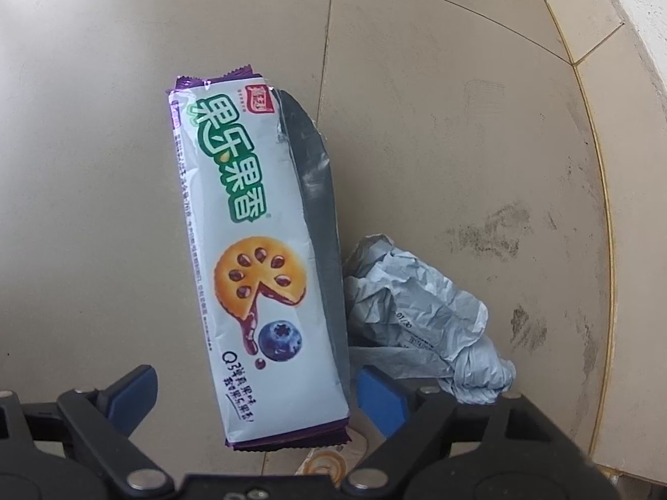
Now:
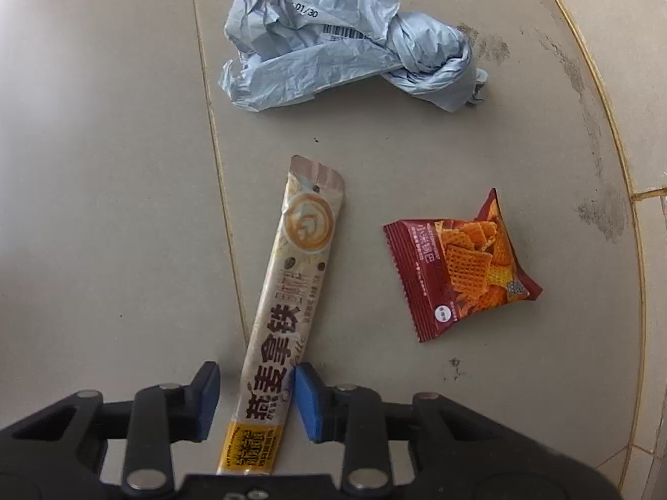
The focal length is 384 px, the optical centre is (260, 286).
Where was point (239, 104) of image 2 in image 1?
hidden
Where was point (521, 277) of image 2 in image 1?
hidden
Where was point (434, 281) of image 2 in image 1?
hidden
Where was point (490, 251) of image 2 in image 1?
hidden
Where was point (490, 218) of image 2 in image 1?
hidden
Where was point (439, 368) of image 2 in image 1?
out of view
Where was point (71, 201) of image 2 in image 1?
[97, 323]
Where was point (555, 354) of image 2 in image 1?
out of view
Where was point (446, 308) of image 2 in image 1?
out of view
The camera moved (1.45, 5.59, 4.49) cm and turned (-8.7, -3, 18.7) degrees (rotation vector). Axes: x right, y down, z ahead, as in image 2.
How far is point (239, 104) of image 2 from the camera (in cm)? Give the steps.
Same point in image 1: hidden, so can't triangulate
Depth ≈ 15.1 cm
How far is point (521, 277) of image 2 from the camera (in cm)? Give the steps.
Same point in image 1: hidden, so can't triangulate
Depth ≈ 13.8 cm
